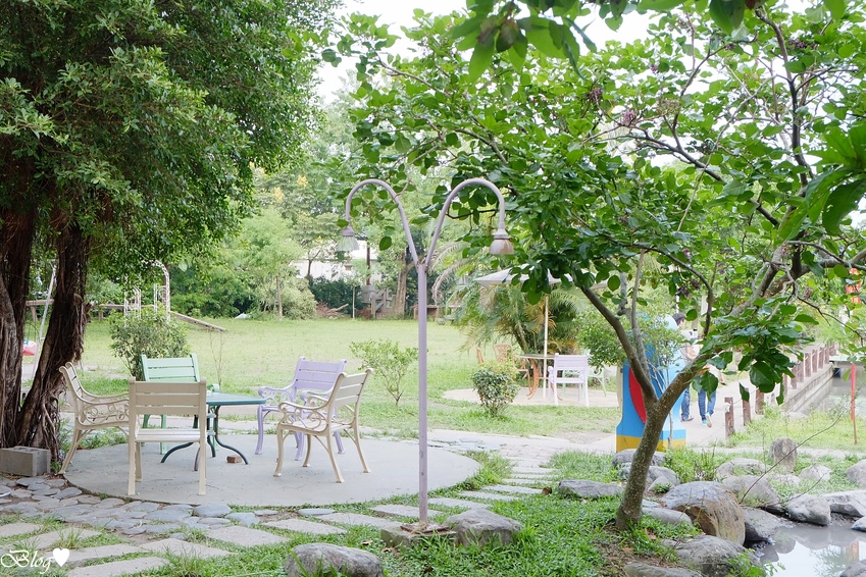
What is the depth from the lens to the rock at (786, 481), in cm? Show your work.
Opposite edges: (770, 480), (800, 481)
Physical size parallel to the image plane ≈ 31.1 cm
Size in the image = sqrt((800 - 770)^2 + (481 - 480)^2) = 30 px
Focal length ≈ 1020 px
Depth = focal length * physical size / size in the image = 1020 * 31.1 / 30 = 1057.4 cm
